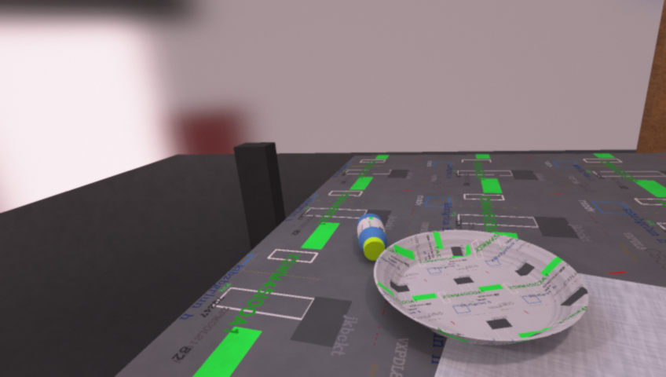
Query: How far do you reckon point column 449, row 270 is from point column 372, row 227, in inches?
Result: 4.8 in
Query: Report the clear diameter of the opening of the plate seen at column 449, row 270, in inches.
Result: 8.5 in
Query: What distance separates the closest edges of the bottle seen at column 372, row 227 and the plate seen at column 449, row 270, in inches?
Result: 0.5 in
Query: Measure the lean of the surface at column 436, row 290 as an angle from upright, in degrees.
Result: 90 deg
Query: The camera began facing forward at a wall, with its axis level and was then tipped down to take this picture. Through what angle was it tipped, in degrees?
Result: 18 deg
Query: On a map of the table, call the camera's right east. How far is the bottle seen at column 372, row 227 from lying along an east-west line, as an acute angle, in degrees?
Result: 89 deg
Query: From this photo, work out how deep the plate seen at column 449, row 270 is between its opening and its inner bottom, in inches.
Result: 1.1 in
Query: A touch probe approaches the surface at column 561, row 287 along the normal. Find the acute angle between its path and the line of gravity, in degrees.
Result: 47 deg
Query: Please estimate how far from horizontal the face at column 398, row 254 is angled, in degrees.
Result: 47 deg
